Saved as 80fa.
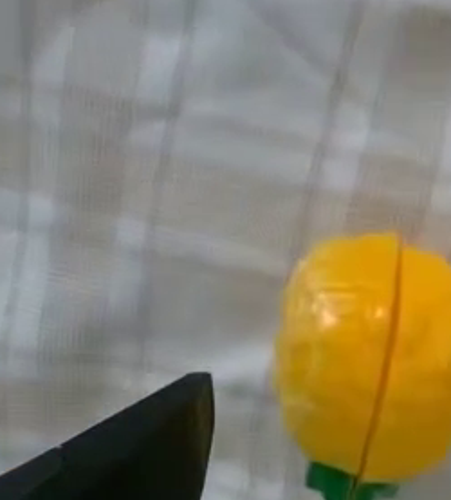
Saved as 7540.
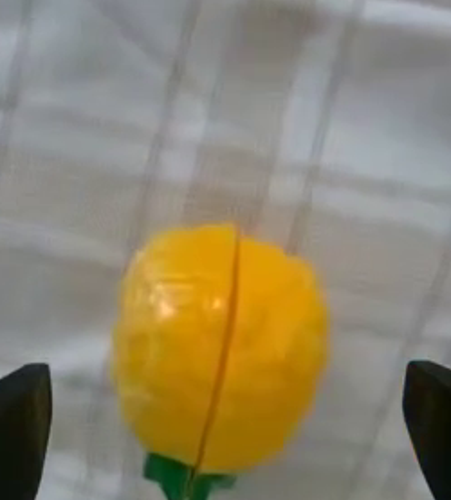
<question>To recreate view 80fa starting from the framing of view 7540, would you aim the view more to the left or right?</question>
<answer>Left.</answer>
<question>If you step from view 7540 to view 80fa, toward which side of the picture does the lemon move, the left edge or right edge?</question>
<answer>Right edge.</answer>
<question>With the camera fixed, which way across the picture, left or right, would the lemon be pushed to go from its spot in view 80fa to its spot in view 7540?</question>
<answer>Left.</answer>
